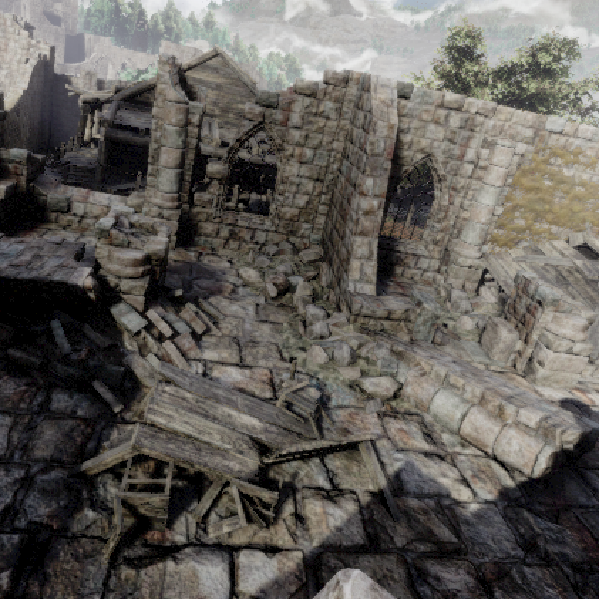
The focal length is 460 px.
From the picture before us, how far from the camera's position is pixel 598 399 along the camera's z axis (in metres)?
11.4

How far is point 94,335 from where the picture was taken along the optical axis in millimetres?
8060

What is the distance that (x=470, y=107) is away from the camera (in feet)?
44.8

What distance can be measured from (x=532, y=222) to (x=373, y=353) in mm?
9230

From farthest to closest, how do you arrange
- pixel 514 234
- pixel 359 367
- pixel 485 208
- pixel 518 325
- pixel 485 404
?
pixel 514 234 > pixel 485 208 > pixel 518 325 > pixel 359 367 > pixel 485 404

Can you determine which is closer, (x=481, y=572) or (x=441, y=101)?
(x=481, y=572)

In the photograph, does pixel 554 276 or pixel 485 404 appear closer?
pixel 485 404

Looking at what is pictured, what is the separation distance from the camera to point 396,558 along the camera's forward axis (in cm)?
636

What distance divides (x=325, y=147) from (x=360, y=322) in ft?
19.5

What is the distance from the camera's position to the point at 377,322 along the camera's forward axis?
10.7m

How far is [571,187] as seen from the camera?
15.3 metres

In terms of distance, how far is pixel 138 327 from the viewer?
8555 mm

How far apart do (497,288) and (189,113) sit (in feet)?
35.6

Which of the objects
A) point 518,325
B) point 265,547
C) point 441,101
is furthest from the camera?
point 441,101

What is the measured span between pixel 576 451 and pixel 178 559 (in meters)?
6.91

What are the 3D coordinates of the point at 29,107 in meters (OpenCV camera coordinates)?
(-18.77, -13.34, 29.20)

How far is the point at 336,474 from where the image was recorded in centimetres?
736

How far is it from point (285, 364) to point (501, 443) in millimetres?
4091

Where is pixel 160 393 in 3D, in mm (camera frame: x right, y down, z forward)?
(-1986, 1298, 6496)

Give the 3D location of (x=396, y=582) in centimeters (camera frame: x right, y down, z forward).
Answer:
(116, 342, 607)

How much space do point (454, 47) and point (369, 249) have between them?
16985 mm

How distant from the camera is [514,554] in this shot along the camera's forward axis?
6.91 metres

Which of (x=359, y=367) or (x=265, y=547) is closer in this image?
(x=265, y=547)
